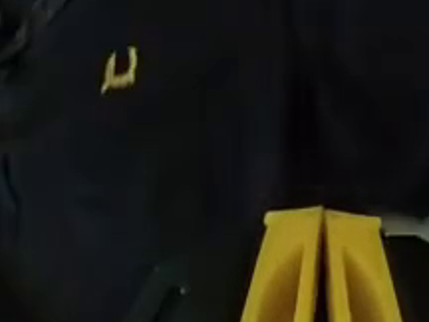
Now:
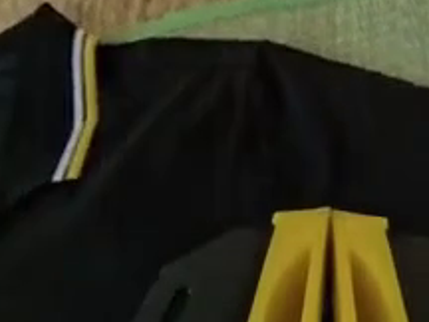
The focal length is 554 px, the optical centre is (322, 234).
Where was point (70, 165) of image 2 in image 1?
out of view
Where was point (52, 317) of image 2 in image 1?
[128, 26]
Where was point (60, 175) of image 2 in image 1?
out of view
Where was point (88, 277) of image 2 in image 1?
out of view
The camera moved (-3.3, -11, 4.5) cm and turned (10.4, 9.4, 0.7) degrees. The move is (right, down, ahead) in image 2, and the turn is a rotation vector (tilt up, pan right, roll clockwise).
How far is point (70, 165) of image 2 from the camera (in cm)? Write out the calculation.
In image 1: out of view, so can't triangulate
Estimated depth ≈ 29.1 cm
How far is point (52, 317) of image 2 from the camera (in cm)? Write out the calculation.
In image 1: (128, 26)
Lens distortion: too large to triangulate
Estimated depth ≈ 26.6 cm
